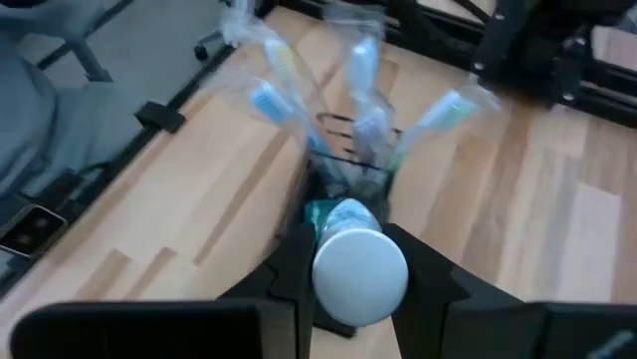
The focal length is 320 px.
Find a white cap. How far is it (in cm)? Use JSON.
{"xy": [359, 268], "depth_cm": 7.5}
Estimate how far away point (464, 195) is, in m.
0.344
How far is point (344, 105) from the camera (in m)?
0.402
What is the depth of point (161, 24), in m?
1.654
